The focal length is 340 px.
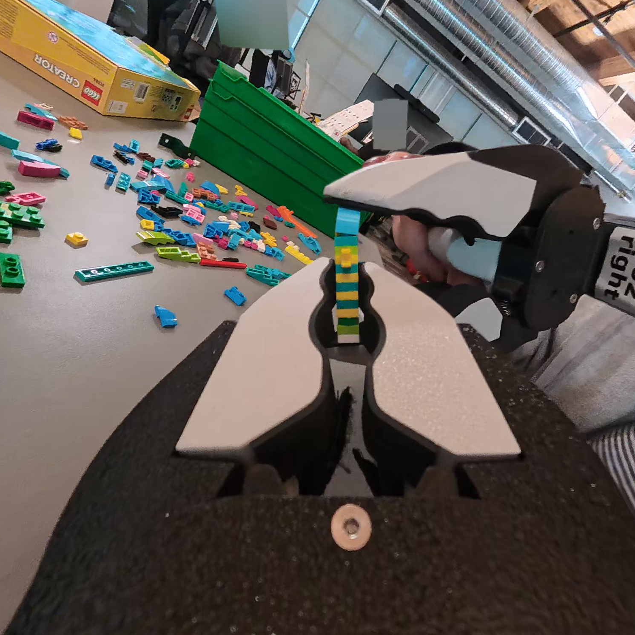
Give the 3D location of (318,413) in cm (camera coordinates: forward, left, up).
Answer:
(7.3, -0.1, -1.9)

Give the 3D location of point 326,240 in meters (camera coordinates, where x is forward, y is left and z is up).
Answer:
(0.552, -0.019, 0.129)

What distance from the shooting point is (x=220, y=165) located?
0.52m

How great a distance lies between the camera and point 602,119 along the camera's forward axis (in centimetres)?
392.6

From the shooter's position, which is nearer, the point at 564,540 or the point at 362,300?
the point at 564,540

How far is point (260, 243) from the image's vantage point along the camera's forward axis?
0.38m

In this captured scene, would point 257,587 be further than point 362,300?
No

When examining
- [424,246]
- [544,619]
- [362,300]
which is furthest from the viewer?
[424,246]

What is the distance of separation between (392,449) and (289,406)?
0.076 feet

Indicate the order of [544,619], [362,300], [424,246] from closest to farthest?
1. [544,619]
2. [362,300]
3. [424,246]

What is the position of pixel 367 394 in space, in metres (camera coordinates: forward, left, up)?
(0.075, -0.011, -0.016)

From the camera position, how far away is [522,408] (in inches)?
2.74

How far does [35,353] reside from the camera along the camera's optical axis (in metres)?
0.16

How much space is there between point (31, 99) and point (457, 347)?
474 millimetres

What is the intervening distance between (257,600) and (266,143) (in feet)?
1.77

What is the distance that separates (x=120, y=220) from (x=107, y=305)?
0.10 m

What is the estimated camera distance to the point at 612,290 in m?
0.16

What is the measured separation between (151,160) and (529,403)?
43.9 cm

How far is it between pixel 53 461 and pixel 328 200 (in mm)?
135

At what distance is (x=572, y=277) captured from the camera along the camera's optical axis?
0.16 metres

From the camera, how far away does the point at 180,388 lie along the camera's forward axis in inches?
3.14

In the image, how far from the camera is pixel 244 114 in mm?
474
